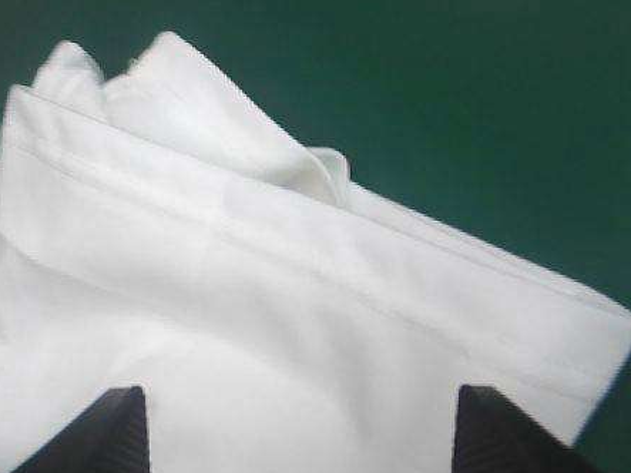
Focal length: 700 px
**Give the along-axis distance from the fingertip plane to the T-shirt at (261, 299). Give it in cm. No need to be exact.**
13

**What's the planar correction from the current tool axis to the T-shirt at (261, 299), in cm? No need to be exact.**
left 1, down 3

